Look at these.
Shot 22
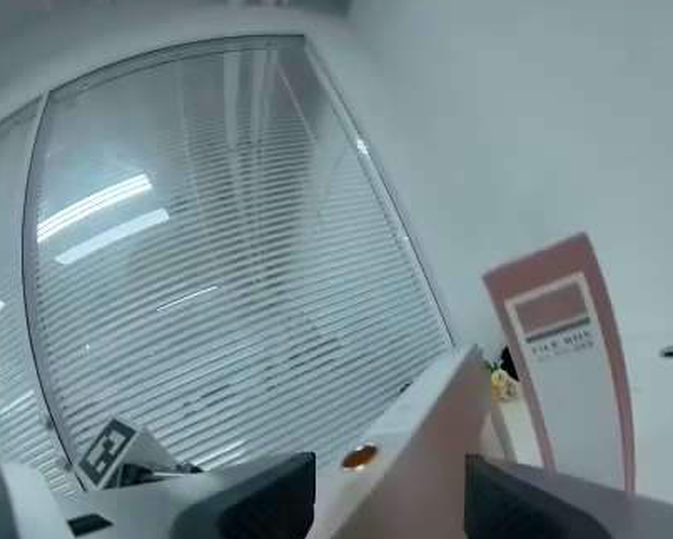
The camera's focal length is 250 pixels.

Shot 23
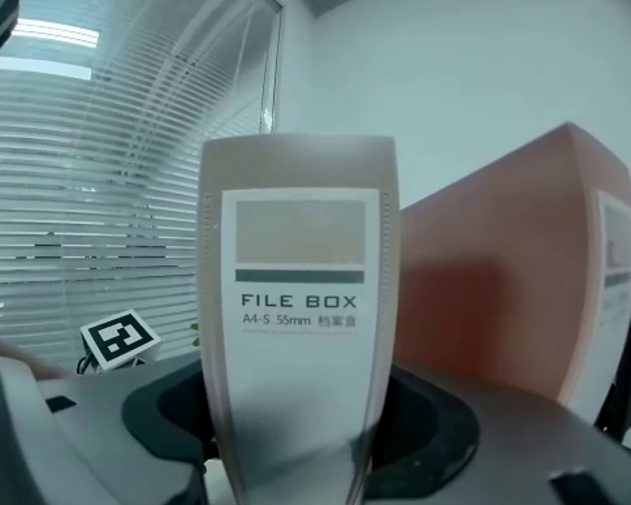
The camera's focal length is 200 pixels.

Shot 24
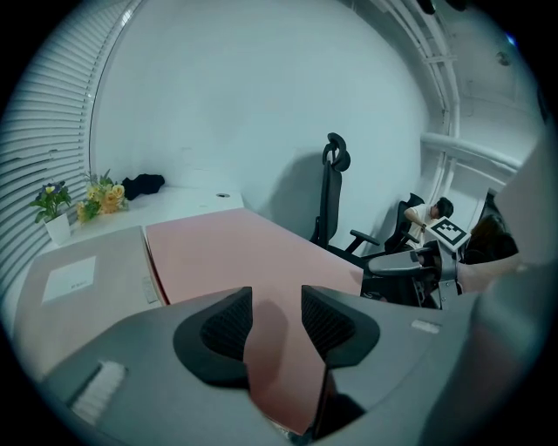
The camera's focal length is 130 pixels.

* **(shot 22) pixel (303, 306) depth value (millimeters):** 656
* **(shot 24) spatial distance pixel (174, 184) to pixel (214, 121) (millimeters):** 383
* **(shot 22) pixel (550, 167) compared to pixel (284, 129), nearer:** pixel (550, 167)
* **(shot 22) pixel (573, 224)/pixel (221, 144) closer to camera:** pixel (573, 224)
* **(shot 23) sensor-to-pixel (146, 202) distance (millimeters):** 352
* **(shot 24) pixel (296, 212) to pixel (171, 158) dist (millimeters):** 825
